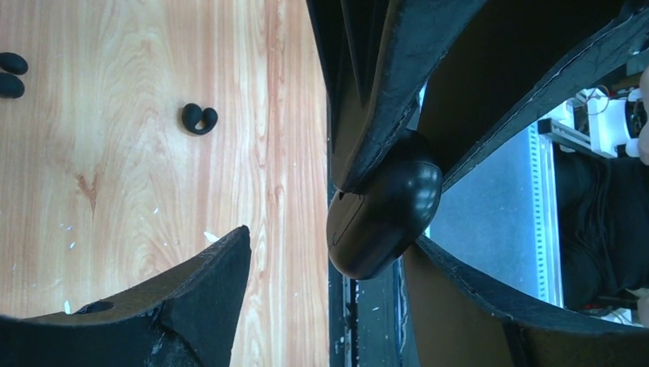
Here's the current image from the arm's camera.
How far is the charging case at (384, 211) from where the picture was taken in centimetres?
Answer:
11.4
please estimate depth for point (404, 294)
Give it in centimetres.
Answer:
42.2
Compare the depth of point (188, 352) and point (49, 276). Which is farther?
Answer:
point (49, 276)
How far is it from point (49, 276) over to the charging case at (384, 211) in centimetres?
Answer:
22.0
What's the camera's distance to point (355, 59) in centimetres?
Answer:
9.7
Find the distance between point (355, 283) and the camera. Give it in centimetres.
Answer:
38.9
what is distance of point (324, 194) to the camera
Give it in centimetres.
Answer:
37.1
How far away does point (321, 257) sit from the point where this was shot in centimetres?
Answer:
36.1
